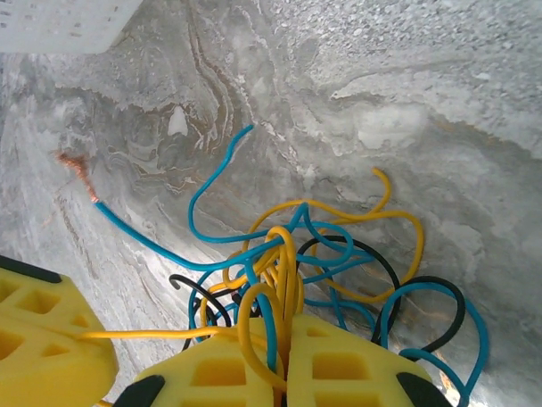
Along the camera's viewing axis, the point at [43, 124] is 0.40 meters out.
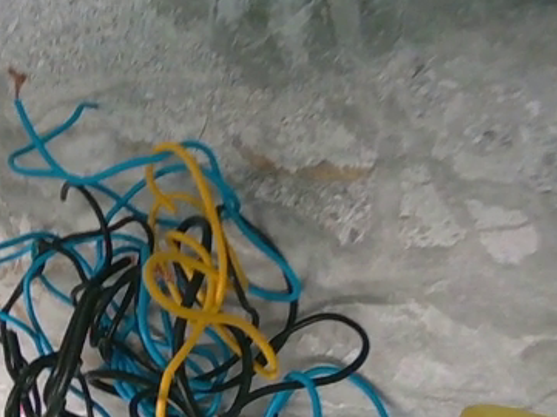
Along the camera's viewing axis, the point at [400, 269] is 0.15 meters out.
